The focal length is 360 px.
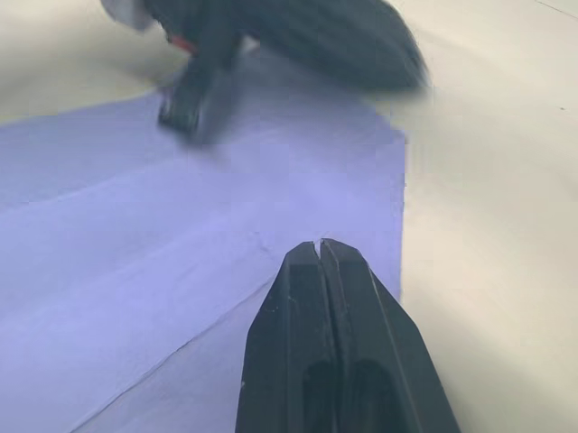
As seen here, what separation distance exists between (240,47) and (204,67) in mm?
16

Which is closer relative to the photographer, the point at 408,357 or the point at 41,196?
the point at 408,357

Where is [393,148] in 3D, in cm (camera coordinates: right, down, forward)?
(4.1, -2.6, 13.9)

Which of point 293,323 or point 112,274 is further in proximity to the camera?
point 112,274

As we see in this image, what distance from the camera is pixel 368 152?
0.446ft

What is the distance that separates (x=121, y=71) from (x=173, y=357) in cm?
13.7

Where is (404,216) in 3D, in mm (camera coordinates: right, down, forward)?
(39, 1, 120)

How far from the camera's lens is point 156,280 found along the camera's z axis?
0.340 ft

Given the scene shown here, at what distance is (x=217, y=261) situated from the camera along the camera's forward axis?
0.356 feet

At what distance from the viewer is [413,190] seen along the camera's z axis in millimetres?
127

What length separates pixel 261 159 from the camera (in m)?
0.134

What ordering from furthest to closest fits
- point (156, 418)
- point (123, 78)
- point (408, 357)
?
point (123, 78)
point (156, 418)
point (408, 357)

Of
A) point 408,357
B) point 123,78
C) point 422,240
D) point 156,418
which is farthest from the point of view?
point 123,78

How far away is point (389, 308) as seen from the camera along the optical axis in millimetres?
67

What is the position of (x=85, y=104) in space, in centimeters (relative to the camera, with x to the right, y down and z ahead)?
(-8.8, -4.7, 15.0)

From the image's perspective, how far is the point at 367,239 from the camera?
0.385 ft

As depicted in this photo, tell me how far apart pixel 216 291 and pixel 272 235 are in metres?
0.026

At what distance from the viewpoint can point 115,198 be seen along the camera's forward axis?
0.120 m

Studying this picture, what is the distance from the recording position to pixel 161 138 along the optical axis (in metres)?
0.138

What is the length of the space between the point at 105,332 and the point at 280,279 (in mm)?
55

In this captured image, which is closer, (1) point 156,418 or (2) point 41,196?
(1) point 156,418

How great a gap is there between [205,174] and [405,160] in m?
0.076
